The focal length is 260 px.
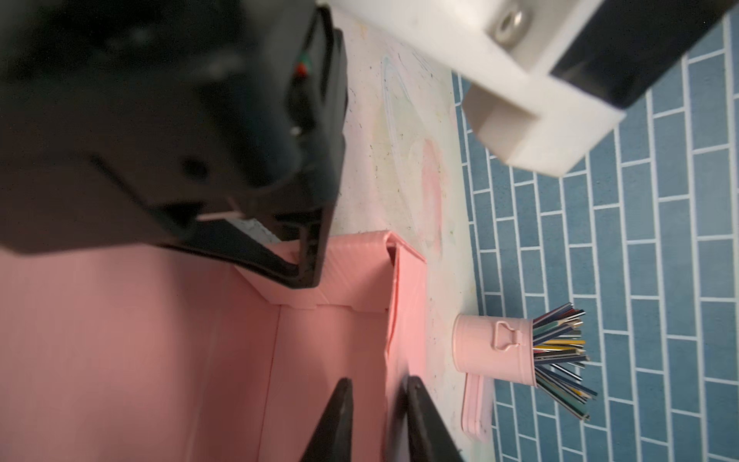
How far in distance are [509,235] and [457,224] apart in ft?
0.46

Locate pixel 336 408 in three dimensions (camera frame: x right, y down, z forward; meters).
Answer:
(-0.012, 0.046, 0.077)

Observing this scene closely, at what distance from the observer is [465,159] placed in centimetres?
59.3

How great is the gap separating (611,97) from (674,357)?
636mm

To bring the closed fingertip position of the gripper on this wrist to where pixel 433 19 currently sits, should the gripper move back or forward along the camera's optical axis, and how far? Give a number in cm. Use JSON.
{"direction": "back", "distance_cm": 4.9}

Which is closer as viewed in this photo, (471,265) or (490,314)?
(471,265)

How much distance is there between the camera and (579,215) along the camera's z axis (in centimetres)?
49.2

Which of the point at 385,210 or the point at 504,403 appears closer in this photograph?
the point at 385,210

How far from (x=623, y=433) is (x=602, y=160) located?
0.49 meters

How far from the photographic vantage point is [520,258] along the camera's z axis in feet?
1.82

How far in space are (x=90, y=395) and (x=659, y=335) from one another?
706 millimetres

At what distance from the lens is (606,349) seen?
49.4 centimetres

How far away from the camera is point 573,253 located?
0.50 metres

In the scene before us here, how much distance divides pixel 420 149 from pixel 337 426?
1.229 feet

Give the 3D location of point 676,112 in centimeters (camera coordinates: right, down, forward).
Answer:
(47.4, -19.2, 41.0)

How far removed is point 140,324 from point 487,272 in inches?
23.66

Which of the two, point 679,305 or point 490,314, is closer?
point 679,305

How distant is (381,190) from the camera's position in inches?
11.51

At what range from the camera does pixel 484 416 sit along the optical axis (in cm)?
45.1

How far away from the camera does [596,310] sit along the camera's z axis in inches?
19.52

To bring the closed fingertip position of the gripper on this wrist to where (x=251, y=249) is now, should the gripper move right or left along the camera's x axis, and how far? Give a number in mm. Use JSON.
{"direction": "left", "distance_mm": 45}

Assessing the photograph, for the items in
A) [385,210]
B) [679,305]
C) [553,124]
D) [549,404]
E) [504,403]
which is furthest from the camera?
[504,403]

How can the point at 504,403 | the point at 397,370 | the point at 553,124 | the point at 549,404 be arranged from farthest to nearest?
the point at 504,403
the point at 549,404
the point at 397,370
the point at 553,124

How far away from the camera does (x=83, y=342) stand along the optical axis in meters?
0.10

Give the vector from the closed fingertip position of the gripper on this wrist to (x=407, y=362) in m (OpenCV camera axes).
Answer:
(0.014, -0.006, 0.009)

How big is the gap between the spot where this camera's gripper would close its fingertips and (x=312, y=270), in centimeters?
4.7

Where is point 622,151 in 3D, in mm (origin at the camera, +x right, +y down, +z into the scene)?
(425, -147, 449)
